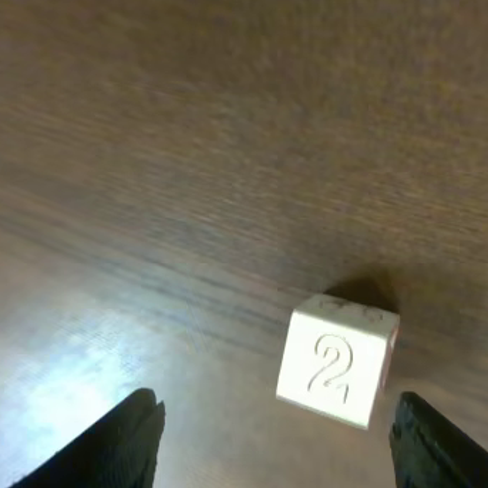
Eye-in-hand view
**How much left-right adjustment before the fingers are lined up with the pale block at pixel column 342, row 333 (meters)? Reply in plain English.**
For the fingers to line up with the pale block at pixel column 342, row 333, the hand should shift 0.021 meters right.

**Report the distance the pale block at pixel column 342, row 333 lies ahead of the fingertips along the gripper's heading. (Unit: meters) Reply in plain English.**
Counting only the direction the gripper points, the pale block at pixel column 342, row 333 is ahead of the jaw tips by 0.044 meters.

